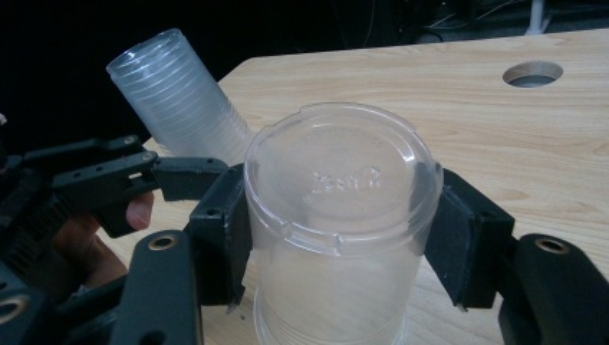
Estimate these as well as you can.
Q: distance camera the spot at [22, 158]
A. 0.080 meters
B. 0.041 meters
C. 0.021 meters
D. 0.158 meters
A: D.
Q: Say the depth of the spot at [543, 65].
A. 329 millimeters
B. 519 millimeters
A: A.
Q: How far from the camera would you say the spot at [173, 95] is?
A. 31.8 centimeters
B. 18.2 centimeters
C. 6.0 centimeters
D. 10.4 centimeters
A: B.
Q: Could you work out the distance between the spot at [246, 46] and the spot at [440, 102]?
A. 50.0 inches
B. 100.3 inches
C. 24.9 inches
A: A.
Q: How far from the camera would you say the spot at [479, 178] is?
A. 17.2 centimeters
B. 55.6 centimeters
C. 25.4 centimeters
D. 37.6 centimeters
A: C.
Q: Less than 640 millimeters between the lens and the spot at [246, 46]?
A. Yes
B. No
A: B.
